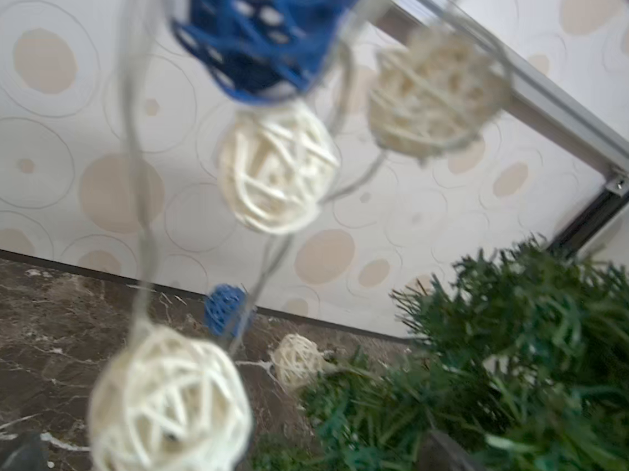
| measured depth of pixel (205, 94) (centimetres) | 42 |
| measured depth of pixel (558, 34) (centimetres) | 56 |
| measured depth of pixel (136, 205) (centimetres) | 45 |
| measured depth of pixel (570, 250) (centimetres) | 80 |
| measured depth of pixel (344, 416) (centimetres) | 19 |
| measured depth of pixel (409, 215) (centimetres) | 65 |
